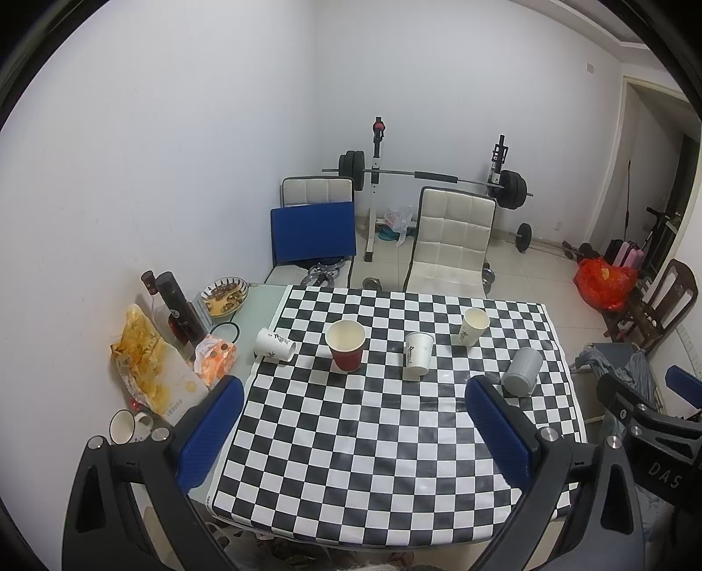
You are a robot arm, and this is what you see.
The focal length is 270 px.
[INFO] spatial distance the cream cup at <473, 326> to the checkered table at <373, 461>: 40.0 cm.
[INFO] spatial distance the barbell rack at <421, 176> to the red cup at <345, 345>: 175.8 cm.
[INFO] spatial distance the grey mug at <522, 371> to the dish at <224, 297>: 89.5 cm.
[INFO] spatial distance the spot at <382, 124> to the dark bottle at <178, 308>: 187.1 cm.
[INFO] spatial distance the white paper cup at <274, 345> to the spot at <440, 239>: 107.0 cm.
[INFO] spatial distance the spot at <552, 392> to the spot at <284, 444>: 69.7 cm.
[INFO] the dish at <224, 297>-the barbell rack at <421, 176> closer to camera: The dish.
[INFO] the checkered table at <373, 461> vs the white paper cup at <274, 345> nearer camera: The checkered table.
